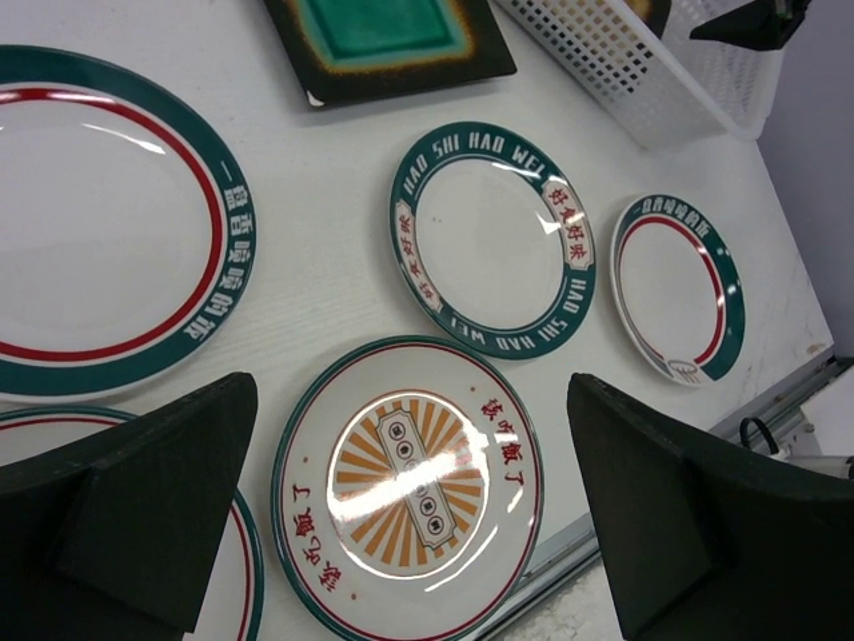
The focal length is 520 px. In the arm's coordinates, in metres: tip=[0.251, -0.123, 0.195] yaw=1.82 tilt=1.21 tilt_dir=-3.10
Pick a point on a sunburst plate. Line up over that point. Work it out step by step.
Sunburst plate: pixel (415, 488)
Where the gripper would land: (269, 431)
Error right in the picture ~ 0.098 m
Error up in the picture ~ -0.035 m
Picture right, in the arm's axes = (cos(yaw), sin(yaw)) = (cos(1.82), sin(1.82)) = (-0.247, 0.969)
Picture up, in the arm's axes = (-sin(yaw), cos(yaw)) = (-0.969, -0.247)
Move = error right * picture right + error up * picture up = 0.098 * (-0.247, 0.969) + (-0.035) * (-0.969, -0.247) = (0.010, 0.104) m
Goal = tip + move = (0.251, -0.123) + (0.010, 0.104) = (0.261, -0.019) m
Distance to move = sqrt(0.010**2 + 0.104**2) = 0.104 m
Lined up before moving (within 0.02 m)? 0.104 >= 0.02, so no
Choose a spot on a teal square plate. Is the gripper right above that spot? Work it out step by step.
Teal square plate: pixel (388, 32)
Where the gripper would land: (269, 431)
Error right in the picture ~ 0.067 m
Error up in the picture ~ 0.316 m
Picture right, in the arm's axes = (cos(yaw), sin(yaw)) = (cos(1.82), sin(1.82)) = (-0.247, 0.969)
Picture up, in the arm's axes = (-sin(yaw), cos(yaw)) = (-0.969, -0.247)
Move = error right * picture right + error up * picture up = 0.067 * (-0.247, 0.969) + 0.316 * (-0.969, -0.247) = (-0.323, -0.013) m
Goal = tip + move = (0.251, -0.123) + (-0.323, -0.013) = (-0.072, -0.136) m
Distance to move = sqrt((-0.323)**2 + (-0.013)**2) = 0.323 m
Lined up (within 0.02 m)? 0.323 >= 0.02, so no
